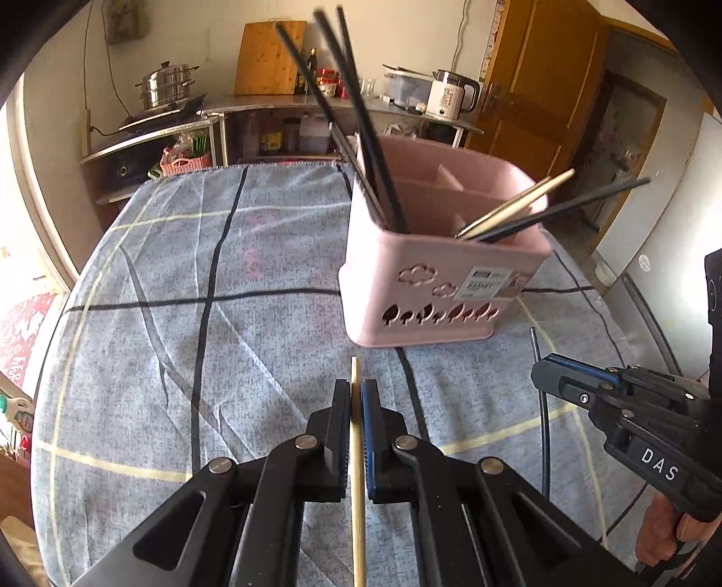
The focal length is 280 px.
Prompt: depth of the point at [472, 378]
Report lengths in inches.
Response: From the viewpoint of this photo, the point at [472, 378] is 8.6 inches away.

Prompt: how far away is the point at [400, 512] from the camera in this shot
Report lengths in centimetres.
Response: The point at [400, 512] appears at a camera distance of 14.8 centimetres.

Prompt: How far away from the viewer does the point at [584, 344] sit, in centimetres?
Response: Seen from the camera, the point at [584, 344] lies at a depth of 25.9 centimetres.

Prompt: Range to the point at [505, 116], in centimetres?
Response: From the lens, the point at [505, 116] is about 97.6 centimetres away.

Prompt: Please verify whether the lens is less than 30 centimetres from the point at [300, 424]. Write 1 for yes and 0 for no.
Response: 1

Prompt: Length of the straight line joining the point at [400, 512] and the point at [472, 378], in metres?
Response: The direct distance between the point at [400, 512] and the point at [472, 378] works out to 0.125 metres.

